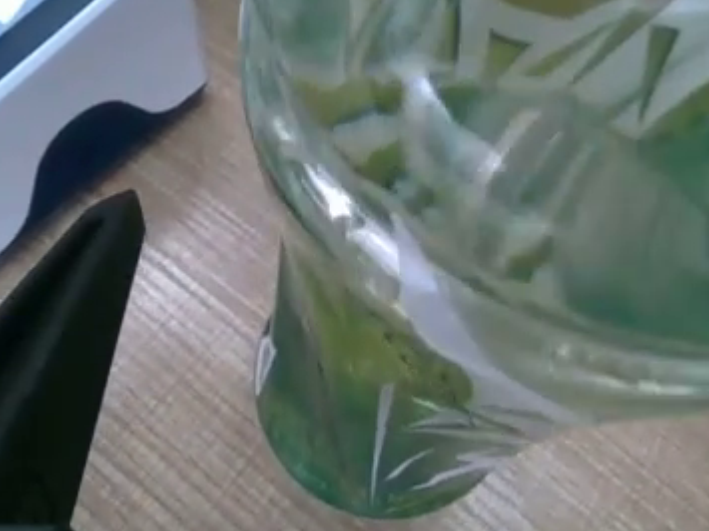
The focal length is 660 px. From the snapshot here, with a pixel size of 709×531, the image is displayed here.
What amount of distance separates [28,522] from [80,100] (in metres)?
0.131

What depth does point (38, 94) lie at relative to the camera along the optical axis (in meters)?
0.165

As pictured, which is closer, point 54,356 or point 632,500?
point 54,356

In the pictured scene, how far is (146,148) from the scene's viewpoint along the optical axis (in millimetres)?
221

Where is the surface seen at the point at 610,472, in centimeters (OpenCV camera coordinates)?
(7.8, 6.3, 20.2)

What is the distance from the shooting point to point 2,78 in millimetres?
158

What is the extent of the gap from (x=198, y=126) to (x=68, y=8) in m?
0.067

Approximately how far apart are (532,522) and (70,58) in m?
0.181

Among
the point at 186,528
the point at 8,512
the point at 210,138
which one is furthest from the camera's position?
the point at 210,138

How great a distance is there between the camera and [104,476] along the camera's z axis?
0.182 meters

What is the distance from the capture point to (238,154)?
0.227 metres

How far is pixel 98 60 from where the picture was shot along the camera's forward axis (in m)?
0.175

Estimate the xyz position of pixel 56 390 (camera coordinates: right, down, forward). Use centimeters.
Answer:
(-3.8, 1.6, 8.5)

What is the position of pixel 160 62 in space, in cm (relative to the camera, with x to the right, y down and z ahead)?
(-5.9, -6.2, 19.7)

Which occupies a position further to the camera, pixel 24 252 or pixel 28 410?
pixel 24 252

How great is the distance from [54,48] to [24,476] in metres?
0.122

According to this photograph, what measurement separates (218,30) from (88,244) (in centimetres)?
16.8

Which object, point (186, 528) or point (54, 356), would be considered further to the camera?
point (186, 528)

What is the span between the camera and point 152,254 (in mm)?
209

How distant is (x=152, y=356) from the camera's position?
7.74 inches

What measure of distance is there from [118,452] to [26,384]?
117mm

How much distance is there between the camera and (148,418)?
190 millimetres

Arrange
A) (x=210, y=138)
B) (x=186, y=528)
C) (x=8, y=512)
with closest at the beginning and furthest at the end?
(x=8, y=512), (x=186, y=528), (x=210, y=138)
